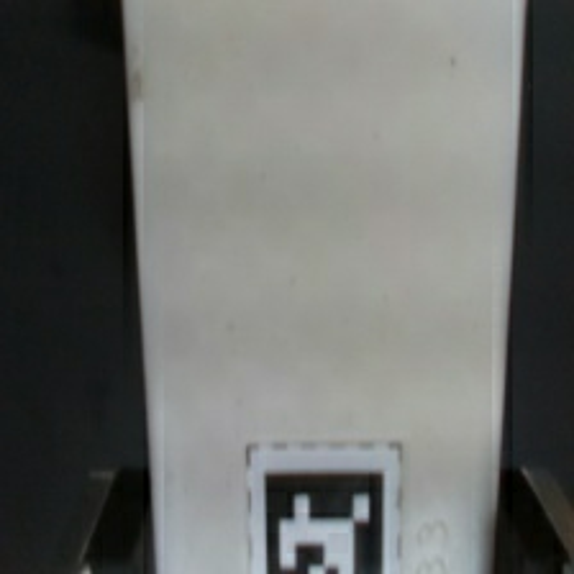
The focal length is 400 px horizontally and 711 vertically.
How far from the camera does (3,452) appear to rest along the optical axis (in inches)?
8.42

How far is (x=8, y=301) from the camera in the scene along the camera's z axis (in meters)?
0.206

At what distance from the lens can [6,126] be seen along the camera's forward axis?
19.7cm

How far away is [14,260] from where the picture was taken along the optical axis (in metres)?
0.204

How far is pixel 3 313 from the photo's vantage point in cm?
20.8
